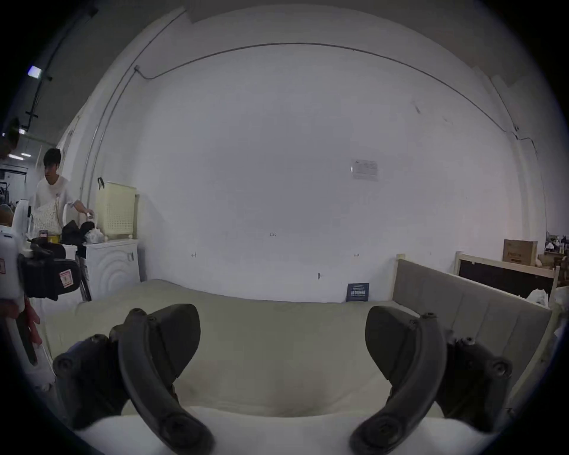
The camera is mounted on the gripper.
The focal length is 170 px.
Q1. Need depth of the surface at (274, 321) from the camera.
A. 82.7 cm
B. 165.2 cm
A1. A. 82.7 cm

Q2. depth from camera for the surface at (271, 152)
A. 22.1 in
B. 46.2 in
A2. B. 46.2 in

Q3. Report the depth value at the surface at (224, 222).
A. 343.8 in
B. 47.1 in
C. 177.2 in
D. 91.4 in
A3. B. 47.1 in

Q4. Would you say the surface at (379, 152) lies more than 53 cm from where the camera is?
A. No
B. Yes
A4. B. Yes

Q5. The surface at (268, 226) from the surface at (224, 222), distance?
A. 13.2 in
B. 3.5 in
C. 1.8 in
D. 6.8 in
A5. A. 13.2 in

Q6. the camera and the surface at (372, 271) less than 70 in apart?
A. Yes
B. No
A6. A. Yes

